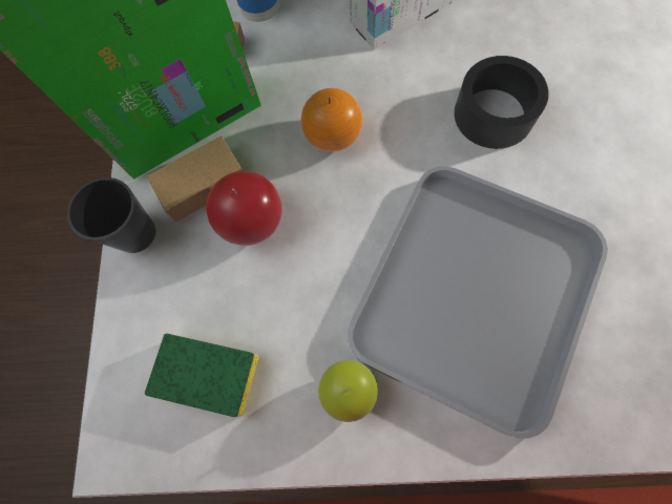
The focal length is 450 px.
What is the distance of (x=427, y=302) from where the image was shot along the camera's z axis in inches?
19.85

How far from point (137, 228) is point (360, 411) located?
12.09 inches

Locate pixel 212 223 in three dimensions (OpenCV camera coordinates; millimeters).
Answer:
(-133, -31, 489)

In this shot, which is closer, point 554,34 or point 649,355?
point 649,355

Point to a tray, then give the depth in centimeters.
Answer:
[480,300], 50.2 centimeters

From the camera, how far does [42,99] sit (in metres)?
1.453

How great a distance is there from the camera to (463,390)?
47.4 cm

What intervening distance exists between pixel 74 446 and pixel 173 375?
0.887 m

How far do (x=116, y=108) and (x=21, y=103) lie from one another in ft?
4.257

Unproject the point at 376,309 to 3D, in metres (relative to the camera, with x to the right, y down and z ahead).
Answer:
(0.045, 0.064, 0.505)

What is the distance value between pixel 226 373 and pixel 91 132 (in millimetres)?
290

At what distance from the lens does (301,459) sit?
0.464m

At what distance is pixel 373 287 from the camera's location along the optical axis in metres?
0.510

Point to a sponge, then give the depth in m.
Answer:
[202, 375], 0.466 m

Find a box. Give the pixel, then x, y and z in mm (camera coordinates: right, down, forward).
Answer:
(192, 177), at (-169, -87, 532)

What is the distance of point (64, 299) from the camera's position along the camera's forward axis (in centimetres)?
124.1

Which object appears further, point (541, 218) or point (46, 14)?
point (541, 218)

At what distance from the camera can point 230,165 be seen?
535mm

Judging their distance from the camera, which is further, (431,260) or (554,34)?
(554,34)

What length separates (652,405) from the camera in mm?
463
